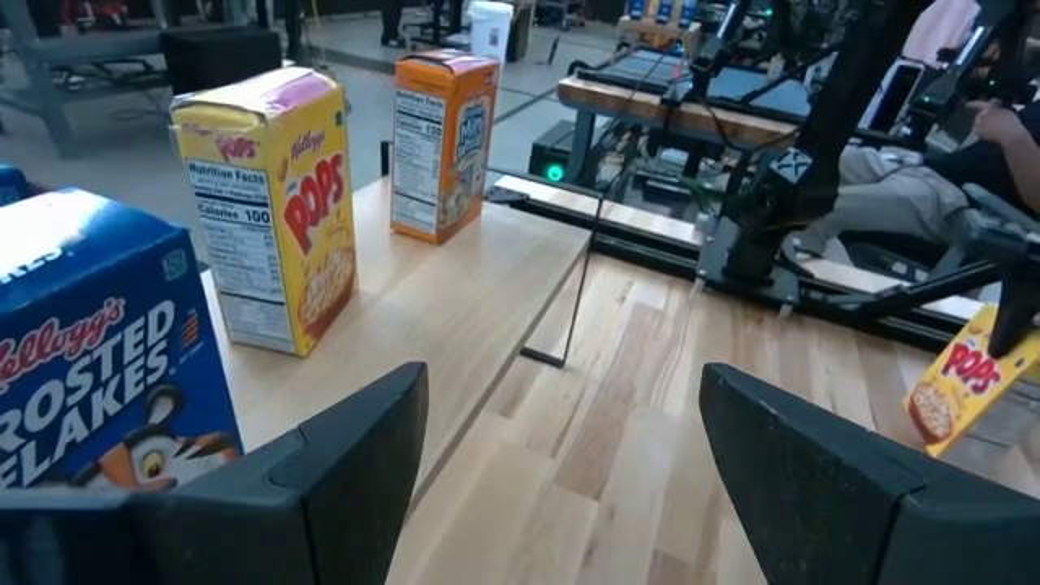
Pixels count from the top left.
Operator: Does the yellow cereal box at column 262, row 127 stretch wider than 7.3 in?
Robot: No
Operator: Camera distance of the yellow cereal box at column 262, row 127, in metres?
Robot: It's about 0.205 m away.
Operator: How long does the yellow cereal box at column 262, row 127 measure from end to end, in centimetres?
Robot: About 12.6 cm, I think.
